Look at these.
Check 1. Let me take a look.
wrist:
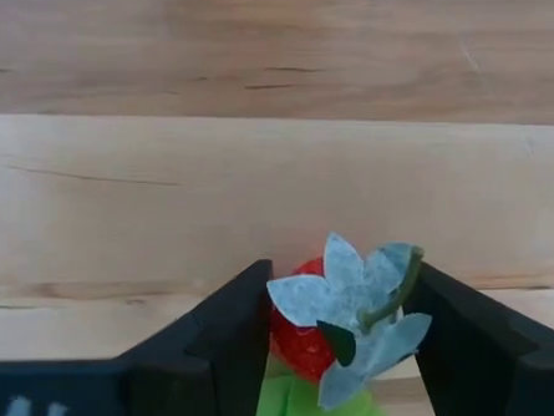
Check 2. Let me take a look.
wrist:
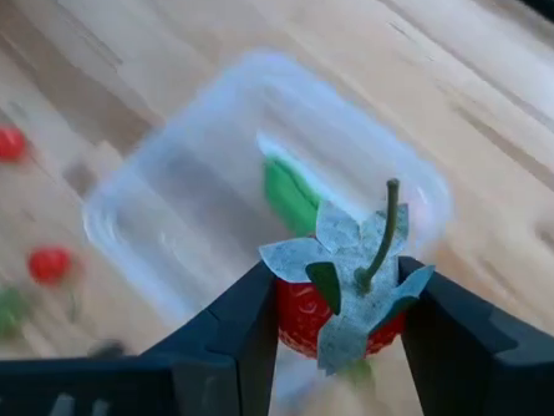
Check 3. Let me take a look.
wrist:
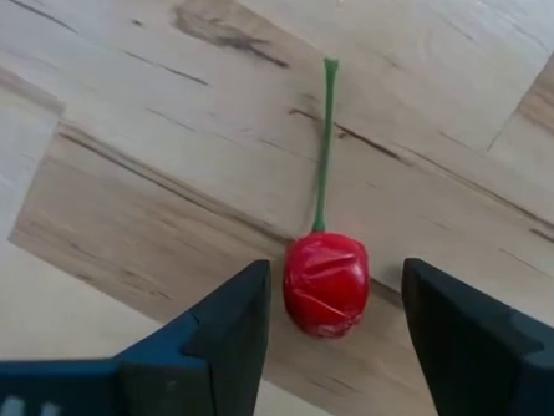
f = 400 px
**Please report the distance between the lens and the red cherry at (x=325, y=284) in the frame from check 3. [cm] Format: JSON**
{"result_cm": 10}

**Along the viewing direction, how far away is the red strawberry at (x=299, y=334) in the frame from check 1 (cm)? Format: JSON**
{"result_cm": 9}

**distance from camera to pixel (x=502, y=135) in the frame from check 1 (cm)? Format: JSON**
{"result_cm": 10}

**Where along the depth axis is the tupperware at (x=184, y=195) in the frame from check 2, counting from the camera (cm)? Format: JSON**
{"result_cm": 32}

